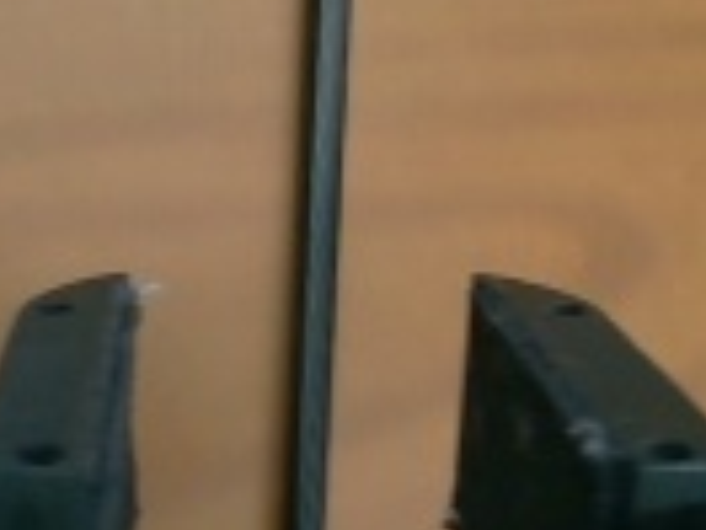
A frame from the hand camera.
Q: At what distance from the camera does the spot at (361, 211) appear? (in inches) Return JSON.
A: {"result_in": 6.1}
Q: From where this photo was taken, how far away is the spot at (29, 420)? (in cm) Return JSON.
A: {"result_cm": 7.9}
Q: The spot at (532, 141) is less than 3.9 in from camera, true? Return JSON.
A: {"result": false}
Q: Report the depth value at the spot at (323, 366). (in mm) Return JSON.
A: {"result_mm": 148}
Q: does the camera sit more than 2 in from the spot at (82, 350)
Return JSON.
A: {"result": true}
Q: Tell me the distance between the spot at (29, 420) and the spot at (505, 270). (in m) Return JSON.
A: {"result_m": 0.094}
